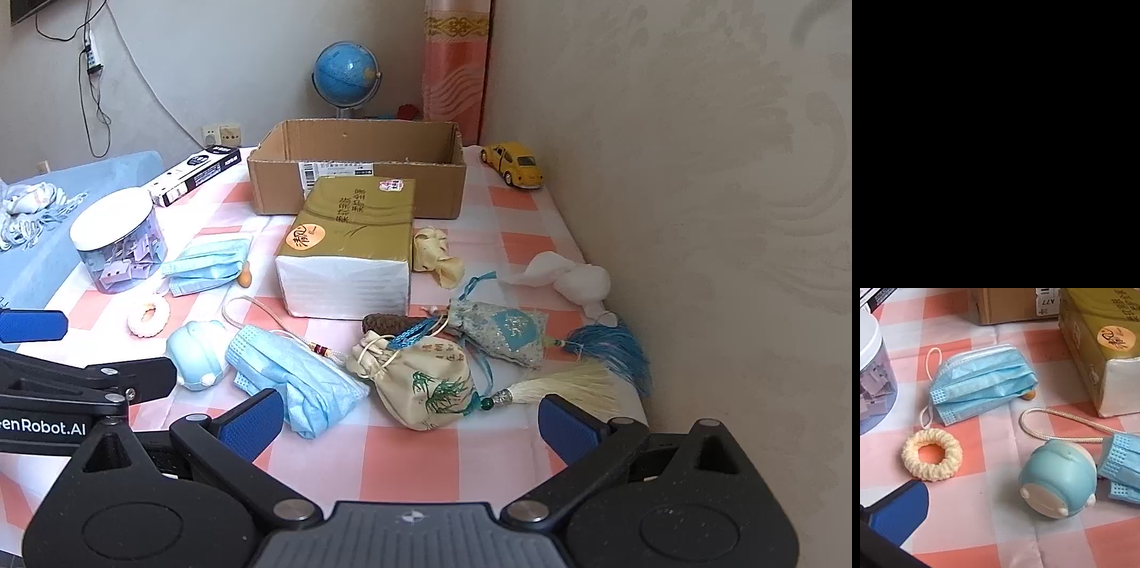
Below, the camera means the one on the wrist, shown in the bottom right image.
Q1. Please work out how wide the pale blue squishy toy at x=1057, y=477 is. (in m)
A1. Approx. 0.048 m.

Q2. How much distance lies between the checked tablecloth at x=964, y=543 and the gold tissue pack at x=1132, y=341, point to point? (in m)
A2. Approx. 0.186 m.

